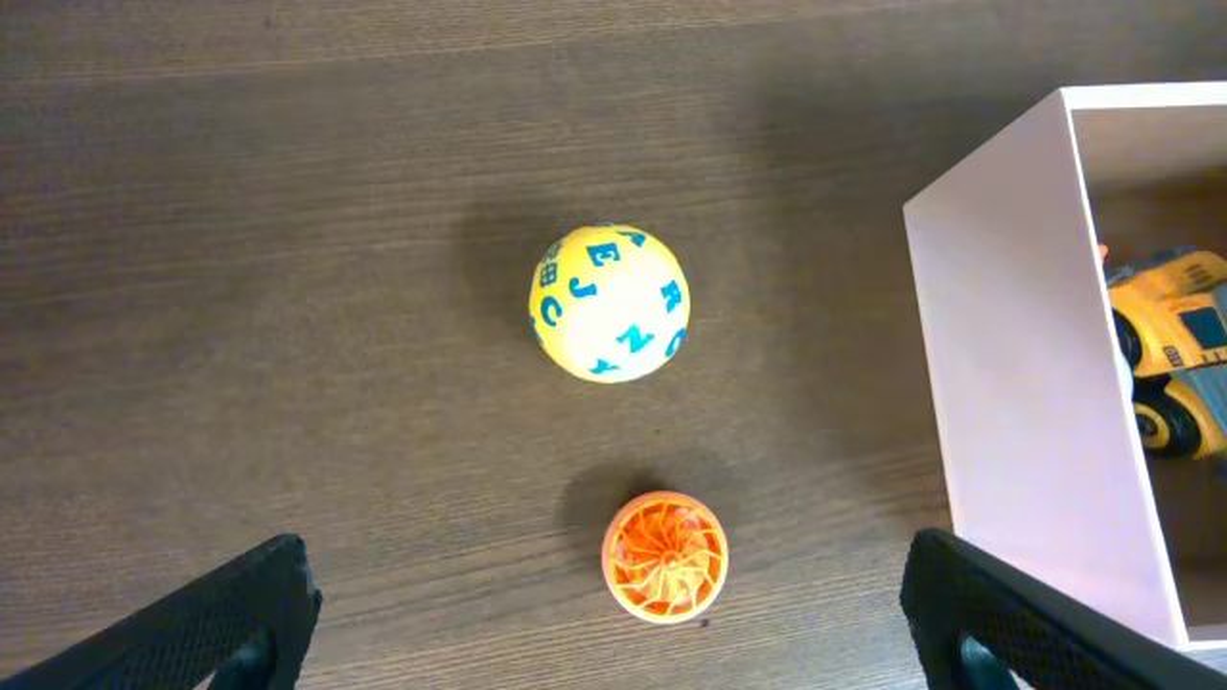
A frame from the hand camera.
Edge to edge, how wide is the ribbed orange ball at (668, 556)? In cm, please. 5.1 centimetres
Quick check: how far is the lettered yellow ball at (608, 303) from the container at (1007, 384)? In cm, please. 16.4 centimetres
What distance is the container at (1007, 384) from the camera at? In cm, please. 24.8 centimetres
